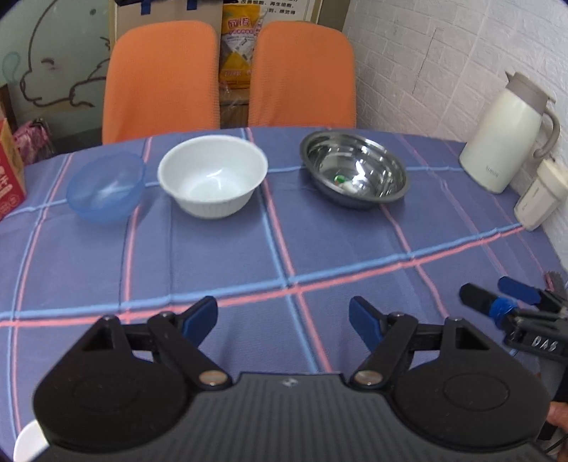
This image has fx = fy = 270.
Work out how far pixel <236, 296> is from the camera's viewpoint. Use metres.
Looks like 0.221 metres.
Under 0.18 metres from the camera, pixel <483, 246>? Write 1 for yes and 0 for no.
0
